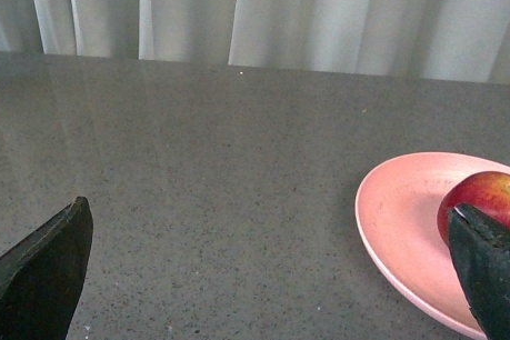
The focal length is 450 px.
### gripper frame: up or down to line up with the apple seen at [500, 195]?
Down.

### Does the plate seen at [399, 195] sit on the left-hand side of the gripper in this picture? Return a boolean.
False

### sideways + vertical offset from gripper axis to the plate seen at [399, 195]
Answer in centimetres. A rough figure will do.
17 centimetres to the right / 23 centimetres down.

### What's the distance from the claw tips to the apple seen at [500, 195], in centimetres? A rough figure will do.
About 34 centimetres.

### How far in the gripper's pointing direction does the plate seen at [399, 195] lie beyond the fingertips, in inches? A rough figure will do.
About 11 inches.

